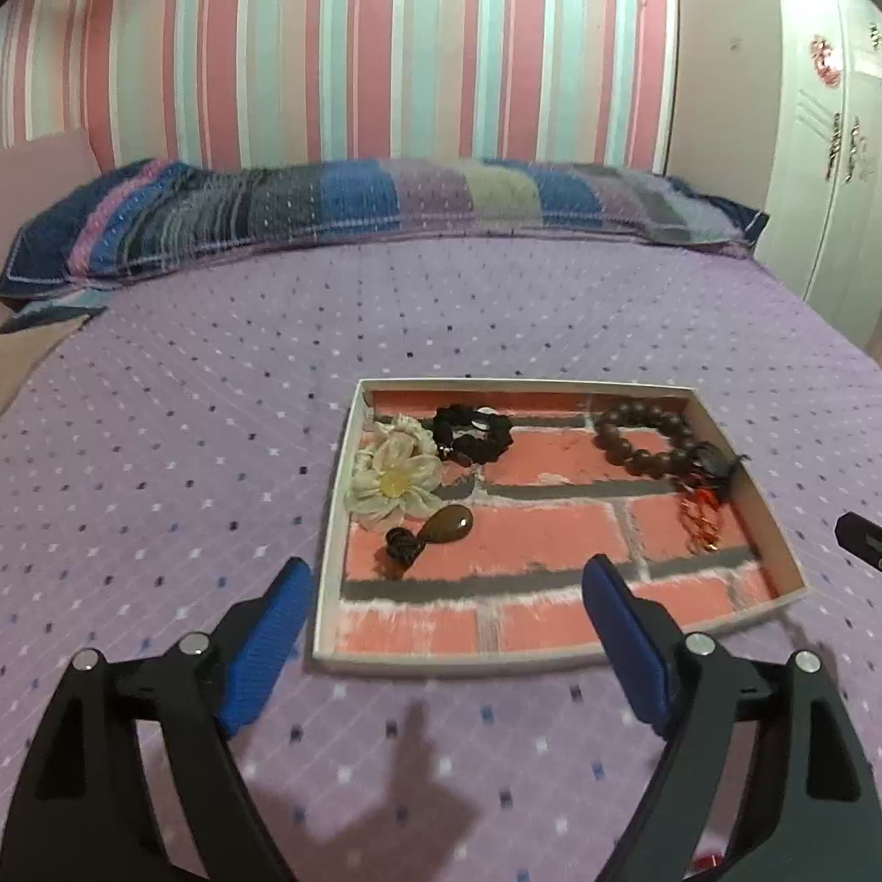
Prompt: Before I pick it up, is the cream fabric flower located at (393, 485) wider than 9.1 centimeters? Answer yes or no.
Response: No.

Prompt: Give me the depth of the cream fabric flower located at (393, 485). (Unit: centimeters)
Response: 28.6 centimeters.

